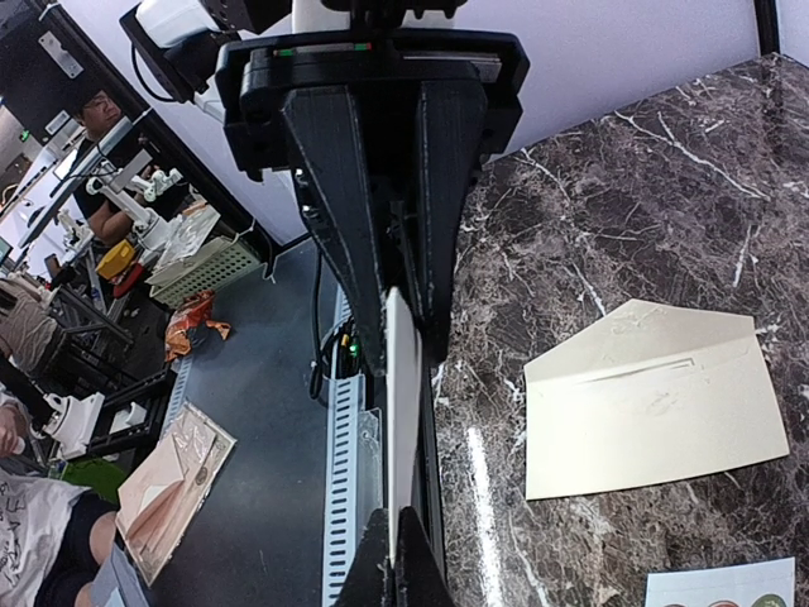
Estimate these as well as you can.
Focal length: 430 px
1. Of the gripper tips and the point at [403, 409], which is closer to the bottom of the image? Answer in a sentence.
The gripper tips are nearer the bottom of the image than the point at [403, 409].
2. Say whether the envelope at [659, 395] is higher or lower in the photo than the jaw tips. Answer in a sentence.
The envelope at [659, 395] is higher in the photo.
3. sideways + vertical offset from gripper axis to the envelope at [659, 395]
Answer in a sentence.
You'd move 22cm right and 11cm down.
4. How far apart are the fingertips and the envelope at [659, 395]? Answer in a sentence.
The envelope at [659, 395] is 31cm away.
